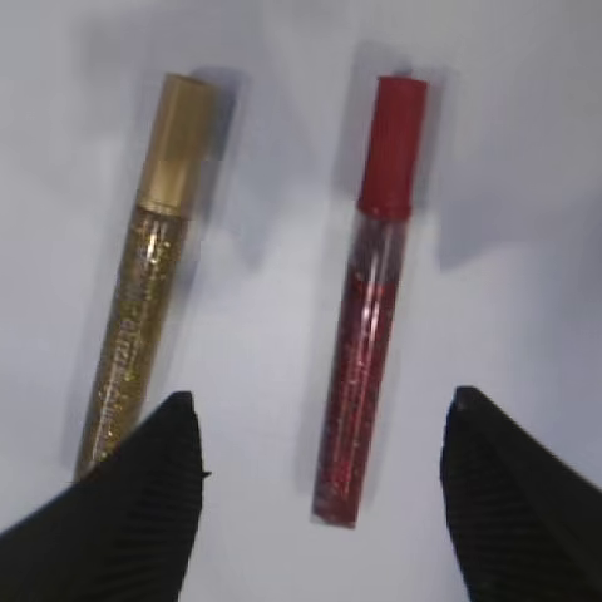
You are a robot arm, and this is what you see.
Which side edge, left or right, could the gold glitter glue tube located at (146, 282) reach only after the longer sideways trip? right
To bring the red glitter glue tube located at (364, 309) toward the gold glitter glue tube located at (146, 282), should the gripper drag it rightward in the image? no
